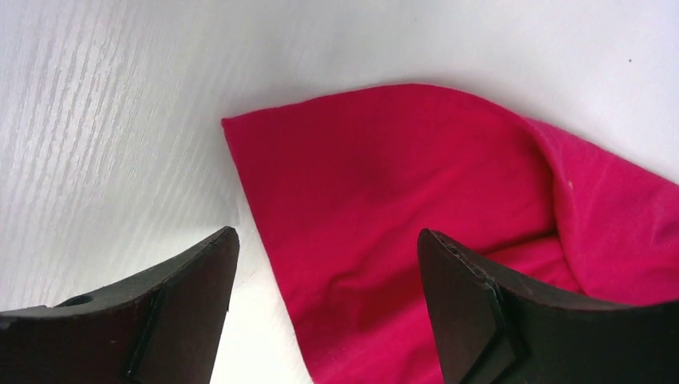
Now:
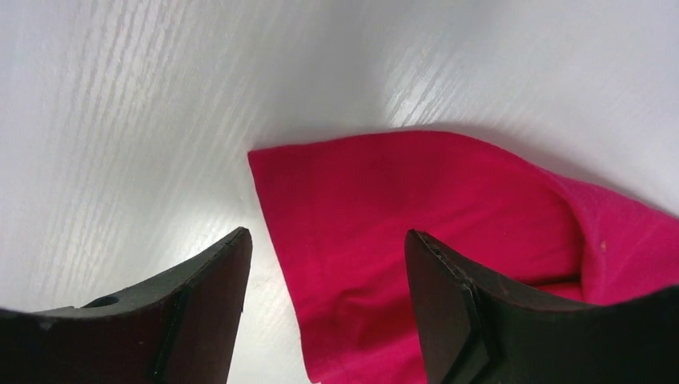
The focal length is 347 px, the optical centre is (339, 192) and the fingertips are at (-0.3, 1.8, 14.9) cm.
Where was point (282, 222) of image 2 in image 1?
[264, 200]
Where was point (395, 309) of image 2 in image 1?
[389, 286]
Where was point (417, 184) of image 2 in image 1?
[392, 142]
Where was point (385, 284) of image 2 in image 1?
[374, 261]
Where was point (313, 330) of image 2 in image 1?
[308, 322]
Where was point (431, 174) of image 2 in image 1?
[404, 130]
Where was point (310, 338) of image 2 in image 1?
[305, 330]
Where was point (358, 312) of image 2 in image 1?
[351, 295]
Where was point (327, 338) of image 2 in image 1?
[324, 326]
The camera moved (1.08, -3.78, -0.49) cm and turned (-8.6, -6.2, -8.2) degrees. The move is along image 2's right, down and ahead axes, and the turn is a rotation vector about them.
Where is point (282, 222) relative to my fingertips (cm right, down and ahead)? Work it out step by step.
In image 1: (264, 200)
Lens distortion: small
Corrected for the turn = (264, 200) rotated by (8.6, 6.2, 8.2) degrees = (305, 140)
Disparity in y = 140 - 222 = -82 px
Pixels from centre = 140 - 192 = -52 px
Depth = (focal length × move down - pixels from centre × move ahead) / disparity = (347 × (-3.78) - (-52) × (-0.49)) / (-82) = (-1311.66 - 25.48) / (-82) = -1337.14 / (-82) = 16.3 cm
Right of the camera = (x - centre x) × depth / focal length = (282 - 339) × 16.3 / 347 = -2.7 cm
Down from the camera = (y - centre y) × depth / focal length = (222 - 192) × 16.3 / 347 = 1.4 cm
Offset = (right, down, depth) - fingertips = (-2.7, 1.4, 16.3) - (-0.3, 1.8, 14.9) = (-2.4, -0.4, 1.4) cm
Between the fingers? maybe
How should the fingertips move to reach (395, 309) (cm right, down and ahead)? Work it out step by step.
In image 1: (389, 286)
Lens distortion: small
Corrected for the turn = (389, 286) rotated by (8.6, 6.2, 8.2) degrees = (416, 242)
Disparity in y = 242 - 309 = -67 px
Pixels from centre = 242 - 192 = 50 px
Depth = (focal length × move down - pixels from centre × move ahead) / disparity = (347 × (-3.78) - 50 × (-0.49)) / (-67) = (-1311.66 - (-24.5)) / (-67) = -1287.16 / (-67) = 19.2 cm
Right of the camera = (x - centre x) × depth / focal length = (395 - 339) × 19.2 / 347 = 3.1 cm
Down from the camera = (y - centre y) × depth / focal length = (309 - 192) × 19.2 / 347 = 6.5 cm
Offset = (right, down, depth) - fingertips = (3.1, 6.5, 19.2) - (-0.3, 1.8, 14.9) = (3.4, 4.7, 4.3) cm
Between the fingers? no
